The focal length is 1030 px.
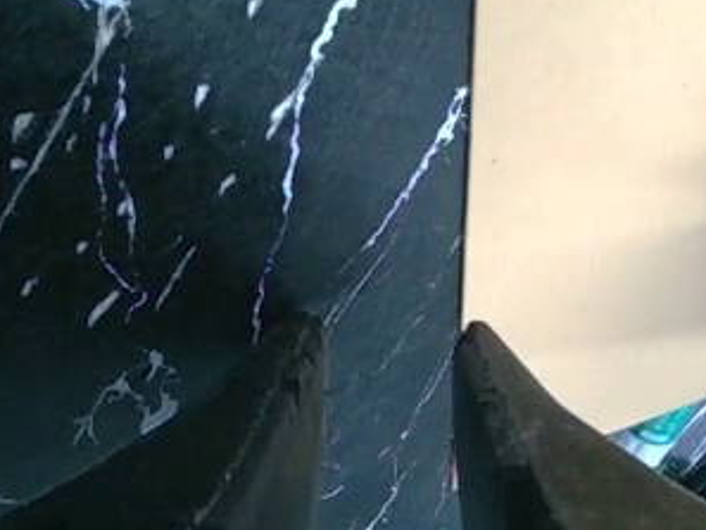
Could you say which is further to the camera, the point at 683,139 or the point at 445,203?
the point at 683,139

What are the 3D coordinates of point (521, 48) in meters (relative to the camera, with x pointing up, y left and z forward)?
(0.029, -0.023, 0.137)

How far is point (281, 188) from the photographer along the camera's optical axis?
12.4cm

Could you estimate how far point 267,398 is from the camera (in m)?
0.11

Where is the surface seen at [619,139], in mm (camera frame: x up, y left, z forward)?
(21, -44, 168)

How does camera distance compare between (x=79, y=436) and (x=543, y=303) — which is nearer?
(x=79, y=436)

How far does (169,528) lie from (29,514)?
0.01 meters

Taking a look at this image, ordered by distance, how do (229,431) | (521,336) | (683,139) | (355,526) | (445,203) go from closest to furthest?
(229,431)
(445,203)
(683,139)
(521,336)
(355,526)

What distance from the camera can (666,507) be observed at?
0.08m

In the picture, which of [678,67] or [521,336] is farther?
[521,336]

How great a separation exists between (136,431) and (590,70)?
8.2 centimetres

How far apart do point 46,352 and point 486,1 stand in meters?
0.07

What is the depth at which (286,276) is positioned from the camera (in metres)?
0.14

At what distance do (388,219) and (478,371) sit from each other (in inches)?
1.43

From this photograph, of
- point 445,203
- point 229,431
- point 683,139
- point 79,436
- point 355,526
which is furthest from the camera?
point 355,526

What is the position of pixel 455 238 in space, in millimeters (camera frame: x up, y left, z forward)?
(4, -17, 165)

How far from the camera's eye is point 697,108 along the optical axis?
17.5 centimetres

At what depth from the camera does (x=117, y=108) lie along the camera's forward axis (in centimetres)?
9.8

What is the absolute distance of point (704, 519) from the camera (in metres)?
0.07

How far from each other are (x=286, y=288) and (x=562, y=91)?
0.05 meters

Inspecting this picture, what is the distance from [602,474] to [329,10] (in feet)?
0.18

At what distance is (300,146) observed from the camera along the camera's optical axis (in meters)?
0.12

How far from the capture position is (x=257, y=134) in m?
0.12
